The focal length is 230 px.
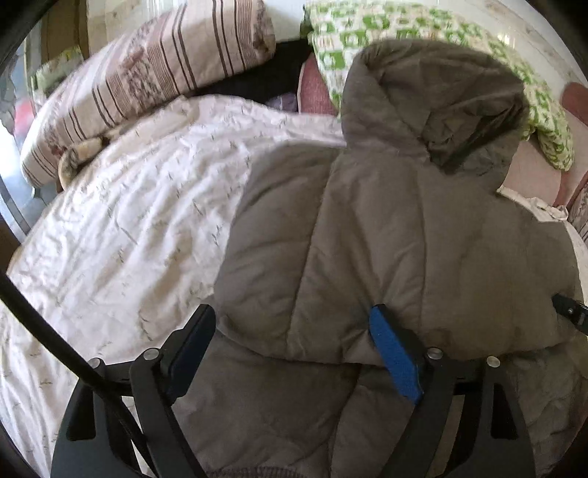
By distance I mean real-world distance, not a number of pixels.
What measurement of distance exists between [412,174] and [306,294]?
0.425 feet

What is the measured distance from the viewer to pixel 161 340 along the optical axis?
138 millimetres

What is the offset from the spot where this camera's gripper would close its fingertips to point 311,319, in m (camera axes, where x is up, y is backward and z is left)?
(-0.001, 0.027, -0.009)

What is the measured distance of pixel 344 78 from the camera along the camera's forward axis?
271 mm

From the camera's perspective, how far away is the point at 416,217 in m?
0.129

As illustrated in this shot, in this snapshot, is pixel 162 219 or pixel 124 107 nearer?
pixel 162 219

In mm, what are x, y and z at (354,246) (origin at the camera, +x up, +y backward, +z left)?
(-1, -120, -34)

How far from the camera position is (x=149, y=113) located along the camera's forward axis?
335mm

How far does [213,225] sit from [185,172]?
122 millimetres

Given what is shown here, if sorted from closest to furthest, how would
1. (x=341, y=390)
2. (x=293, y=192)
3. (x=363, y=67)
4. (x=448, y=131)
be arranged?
(x=341, y=390), (x=293, y=192), (x=363, y=67), (x=448, y=131)

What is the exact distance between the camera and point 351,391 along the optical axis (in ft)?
0.347

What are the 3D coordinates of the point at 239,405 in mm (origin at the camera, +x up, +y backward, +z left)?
(-83, -93, 27)

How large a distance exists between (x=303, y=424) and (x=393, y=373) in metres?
0.056

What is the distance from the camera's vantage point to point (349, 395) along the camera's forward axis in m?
0.104

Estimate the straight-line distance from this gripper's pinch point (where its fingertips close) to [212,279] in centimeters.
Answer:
8.5

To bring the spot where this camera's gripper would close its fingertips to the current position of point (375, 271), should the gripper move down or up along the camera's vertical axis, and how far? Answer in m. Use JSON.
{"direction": "up", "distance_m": 0.021}

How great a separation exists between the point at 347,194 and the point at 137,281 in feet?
0.621

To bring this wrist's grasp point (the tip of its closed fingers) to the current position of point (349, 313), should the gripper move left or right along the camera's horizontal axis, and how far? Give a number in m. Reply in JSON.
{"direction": "right", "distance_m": 0.028}

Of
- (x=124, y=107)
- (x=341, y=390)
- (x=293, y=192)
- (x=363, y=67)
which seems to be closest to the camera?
(x=341, y=390)

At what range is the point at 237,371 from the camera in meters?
0.107

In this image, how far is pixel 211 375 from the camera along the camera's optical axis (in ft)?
0.342

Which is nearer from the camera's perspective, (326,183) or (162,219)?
(326,183)

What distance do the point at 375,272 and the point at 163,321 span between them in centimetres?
15.4

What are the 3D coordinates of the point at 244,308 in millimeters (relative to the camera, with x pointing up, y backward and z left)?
(-33, -113, 25)

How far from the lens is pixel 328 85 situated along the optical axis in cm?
29.3

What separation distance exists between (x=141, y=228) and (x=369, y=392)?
0.264 metres

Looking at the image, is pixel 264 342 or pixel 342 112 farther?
pixel 342 112
